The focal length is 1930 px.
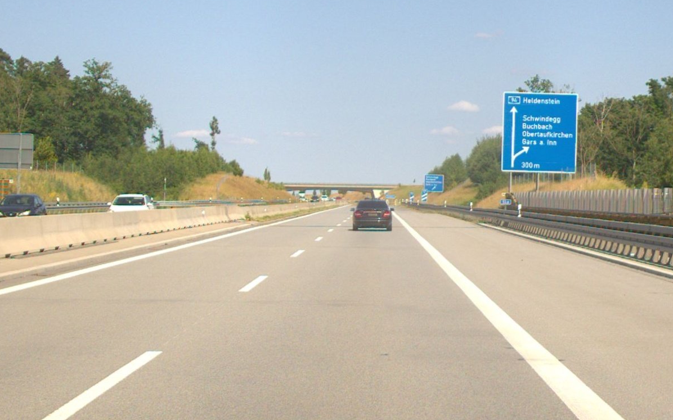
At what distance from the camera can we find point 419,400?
14210mm

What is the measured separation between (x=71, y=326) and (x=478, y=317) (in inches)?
203

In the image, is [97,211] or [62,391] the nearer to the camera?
[62,391]

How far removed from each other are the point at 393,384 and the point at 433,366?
165cm

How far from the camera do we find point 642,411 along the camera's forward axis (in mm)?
13514

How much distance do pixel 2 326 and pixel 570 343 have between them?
20.9 feet

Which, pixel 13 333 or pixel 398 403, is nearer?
pixel 398 403

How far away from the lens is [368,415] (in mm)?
13217

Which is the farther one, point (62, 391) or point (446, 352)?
point (446, 352)

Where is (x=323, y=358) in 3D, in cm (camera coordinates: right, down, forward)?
(-12, 134, 1750)

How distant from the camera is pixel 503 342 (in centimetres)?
1987

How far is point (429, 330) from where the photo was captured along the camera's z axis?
2126cm

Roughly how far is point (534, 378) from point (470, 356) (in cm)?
228

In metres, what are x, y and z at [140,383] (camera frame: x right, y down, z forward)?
(-1.53, 1.35, 15.11)

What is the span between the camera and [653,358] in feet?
58.2

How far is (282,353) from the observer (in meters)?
18.3

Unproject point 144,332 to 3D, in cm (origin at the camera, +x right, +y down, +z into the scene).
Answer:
(-204, 130, 2053)

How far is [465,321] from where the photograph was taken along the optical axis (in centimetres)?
2313

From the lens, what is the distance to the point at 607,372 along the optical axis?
1642 centimetres

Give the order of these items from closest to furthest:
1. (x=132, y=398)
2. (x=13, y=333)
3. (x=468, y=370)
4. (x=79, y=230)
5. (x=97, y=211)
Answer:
1. (x=132, y=398)
2. (x=468, y=370)
3. (x=13, y=333)
4. (x=79, y=230)
5. (x=97, y=211)

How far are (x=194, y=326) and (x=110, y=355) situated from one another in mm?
3860

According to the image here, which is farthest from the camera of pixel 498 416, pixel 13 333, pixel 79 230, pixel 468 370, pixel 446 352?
pixel 79 230

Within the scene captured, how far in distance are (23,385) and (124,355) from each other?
3.06 m
